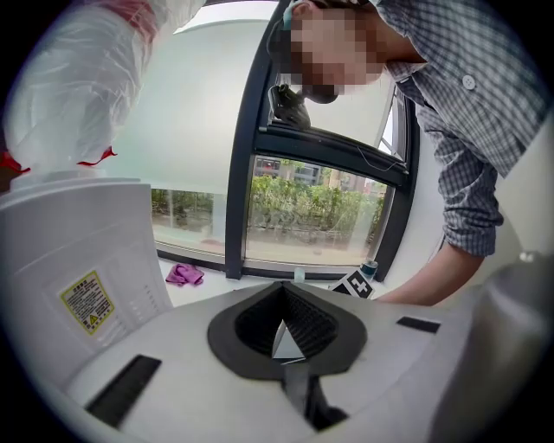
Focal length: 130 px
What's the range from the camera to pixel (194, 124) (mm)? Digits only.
494

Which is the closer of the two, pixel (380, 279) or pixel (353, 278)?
pixel (353, 278)

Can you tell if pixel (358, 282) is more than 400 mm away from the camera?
no

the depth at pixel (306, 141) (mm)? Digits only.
496

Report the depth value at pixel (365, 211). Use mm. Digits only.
713

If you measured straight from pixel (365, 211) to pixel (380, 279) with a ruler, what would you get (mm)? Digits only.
463

